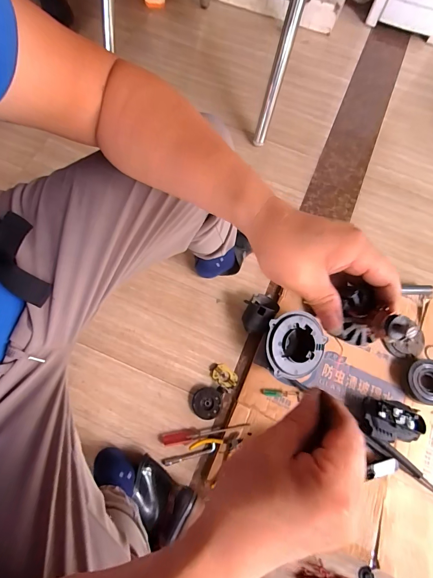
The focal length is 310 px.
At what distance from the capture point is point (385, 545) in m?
0.616

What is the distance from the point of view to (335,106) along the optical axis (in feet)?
3.555

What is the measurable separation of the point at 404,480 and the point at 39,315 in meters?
0.809

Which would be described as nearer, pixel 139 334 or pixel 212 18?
pixel 139 334

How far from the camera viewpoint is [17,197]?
41.9 centimetres

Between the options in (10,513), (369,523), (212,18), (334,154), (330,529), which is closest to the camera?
(330,529)

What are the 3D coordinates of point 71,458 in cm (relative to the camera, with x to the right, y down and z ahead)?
(-17.5, 20.4, 37.1)

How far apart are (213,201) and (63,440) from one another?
1.113 feet

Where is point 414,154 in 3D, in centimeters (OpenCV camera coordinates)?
(67.7, -45.9, 105.0)

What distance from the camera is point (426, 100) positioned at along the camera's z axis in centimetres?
118.0

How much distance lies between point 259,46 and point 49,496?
56.12 inches

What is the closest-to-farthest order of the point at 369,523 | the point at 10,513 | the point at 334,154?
the point at 10,513
the point at 369,523
the point at 334,154

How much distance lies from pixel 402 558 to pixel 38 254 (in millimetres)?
851

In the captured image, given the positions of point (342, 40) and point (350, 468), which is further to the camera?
point (342, 40)

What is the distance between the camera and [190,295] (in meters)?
0.822

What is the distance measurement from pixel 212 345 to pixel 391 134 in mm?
973

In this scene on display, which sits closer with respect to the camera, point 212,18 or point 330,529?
point 330,529

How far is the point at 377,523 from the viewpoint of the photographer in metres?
0.637

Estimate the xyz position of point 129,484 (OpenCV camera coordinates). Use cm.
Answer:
(-16.8, 37.6, 59.2)

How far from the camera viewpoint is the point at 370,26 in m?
1.261

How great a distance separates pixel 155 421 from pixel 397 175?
1043 millimetres

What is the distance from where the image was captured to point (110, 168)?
0.369 m

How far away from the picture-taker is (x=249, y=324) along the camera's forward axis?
74.4cm
